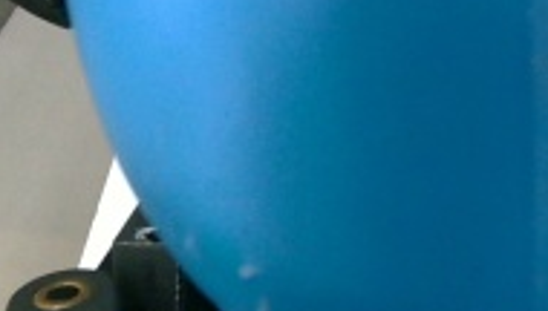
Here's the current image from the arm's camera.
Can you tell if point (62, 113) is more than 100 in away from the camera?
nope
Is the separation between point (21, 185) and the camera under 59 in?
yep
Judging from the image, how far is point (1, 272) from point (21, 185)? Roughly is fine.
7 in
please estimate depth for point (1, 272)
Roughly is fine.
43 in
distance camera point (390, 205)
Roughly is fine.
2 in
